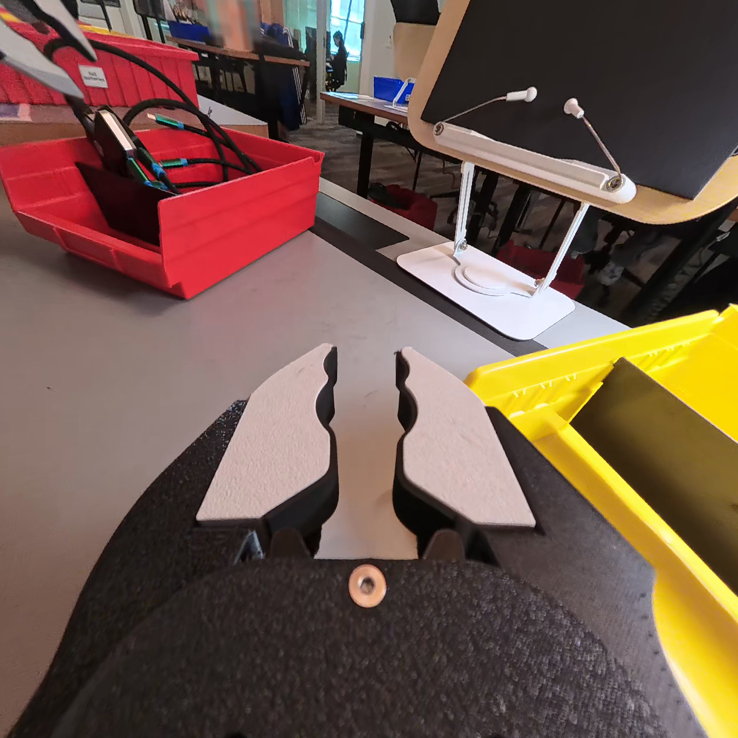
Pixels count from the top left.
- What's the range from the camera to the spot at pixel [302, 366]? Round it. Write numbers in words.
- Eleven centimetres.
- Which is at a greater distance from the camera, the spot at pixel [348, 197] or the spot at pixel [703, 43]?
- The spot at pixel [348, 197].
- Determine whether the spot at pixel [511, 260] is located at a distance greater than 100 centimetres from the camera.
- Yes.
- Guess how far the spot at pixel [585, 626] is from the lens. Round it. Write numbers in words.
- Five centimetres.
